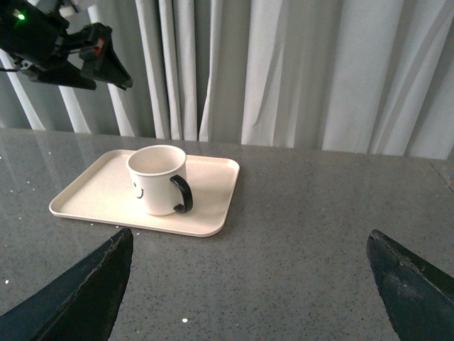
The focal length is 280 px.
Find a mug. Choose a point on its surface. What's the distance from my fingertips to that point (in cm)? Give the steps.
Where the fingertips would meet: at (249, 237), depth ≈ 10.0 cm
Mug: at (157, 167), depth ≈ 49.3 cm
Forward = object depth - fingertip depth = 49.3 - 10.0 = 39.3 cm
Right of the fingertips ≈ -13.0 cm
Down from the fingertips ≈ -3.4 cm
Total distance = √(forward² + right² + down²) = √(39.3² + (-13.0)² + (-3.4)²) = 41.5 cm
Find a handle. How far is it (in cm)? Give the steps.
Pixel: (181, 209)
Opposite edges: (179, 176), (184, 212)
Span in the image = √((184 - 179)² + (212 - 176)²) = 36 px
Physical span ≈ 5.8 cm
Distance = focal length · physical span / span in the image = 280 · 5.8 / 36 = 45.1 cm
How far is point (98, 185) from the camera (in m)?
0.543
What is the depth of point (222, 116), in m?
0.678
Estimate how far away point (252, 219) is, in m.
0.462
